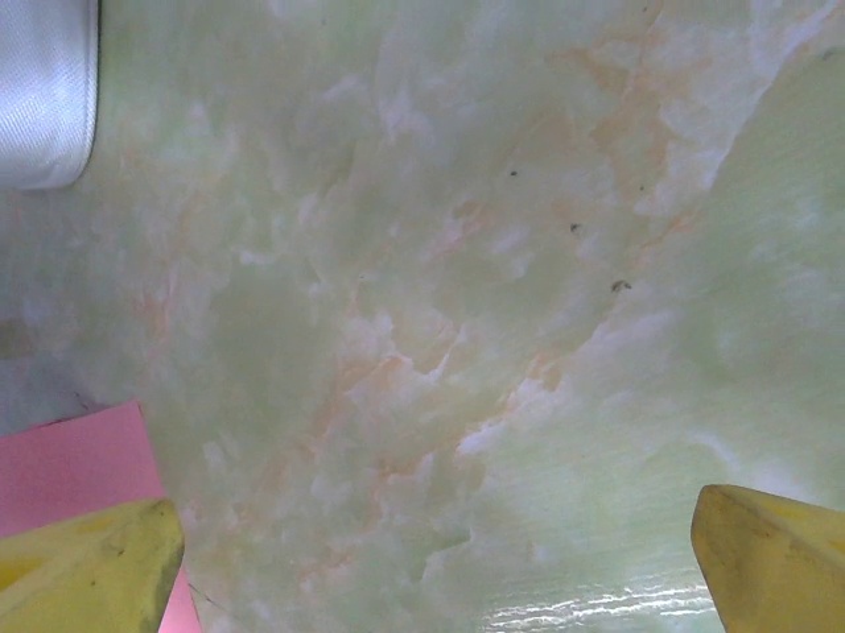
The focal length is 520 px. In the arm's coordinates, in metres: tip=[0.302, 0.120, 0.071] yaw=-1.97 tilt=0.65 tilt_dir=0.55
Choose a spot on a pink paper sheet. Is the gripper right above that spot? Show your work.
Pink paper sheet: pixel (66, 468)
Spot straight below the gripper: (546, 431)
Offset right in the picture ~ -0.208 m
Offset up in the picture ~ -0.036 m
Picture right, in the arm's axes = (cos(yaw), sin(yaw)) = (cos(-1.97), sin(-1.97)) = (-0.389, -0.921)
Picture up, in the arm's axes = (-sin(yaw), cos(yaw)) = (0.921, -0.389)
Move = offset right * picture right + offset up * picture up = -0.208 * (-0.389, -0.921) + (-0.036) * (0.921, -0.389) = (0.048, 0.206) m
Target = tip + move = (0.302, 0.120) + (0.048, 0.206) = (0.350, 0.326) m
Length of the move = sqrt(0.048**2 + 0.206**2) = 0.212 m
Lined up (within 0.02 m)? 0.212 >= 0.02, so no
